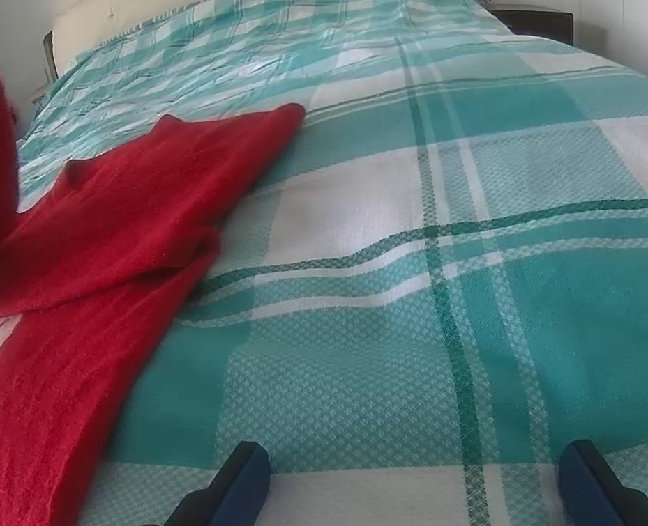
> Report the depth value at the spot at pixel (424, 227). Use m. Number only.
0.168
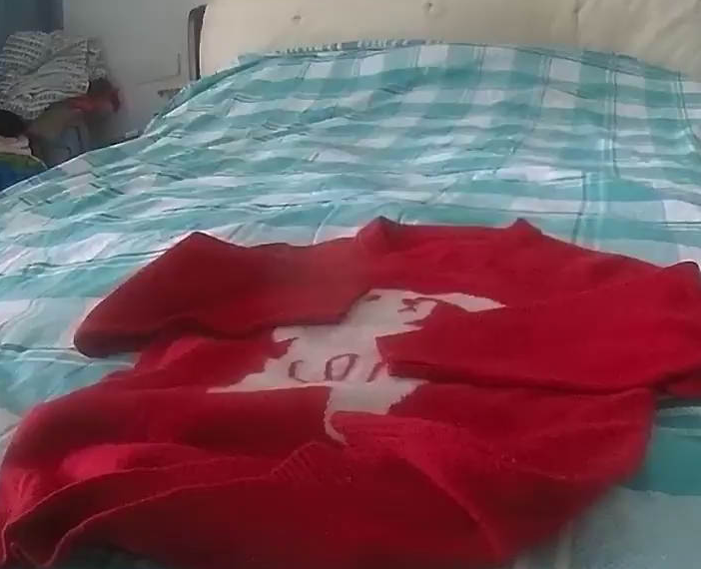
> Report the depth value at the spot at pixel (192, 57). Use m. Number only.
2.126
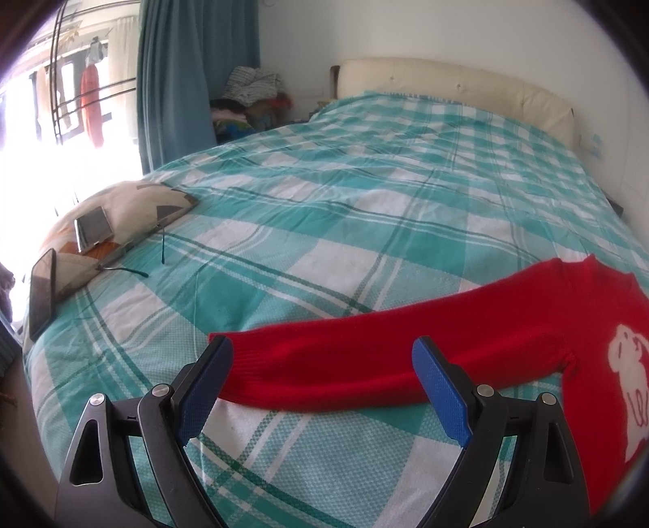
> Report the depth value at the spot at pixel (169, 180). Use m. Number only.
0.580
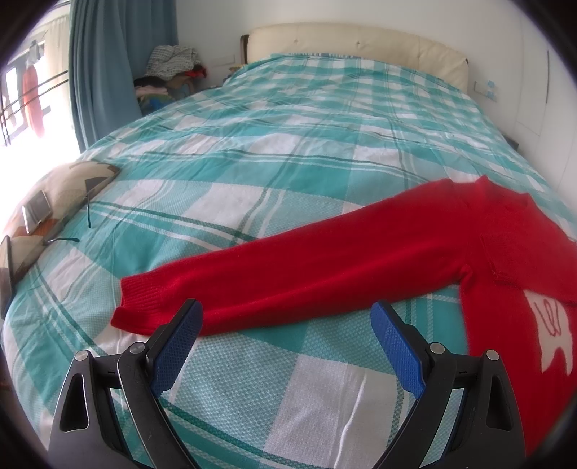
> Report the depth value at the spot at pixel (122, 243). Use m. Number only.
0.216
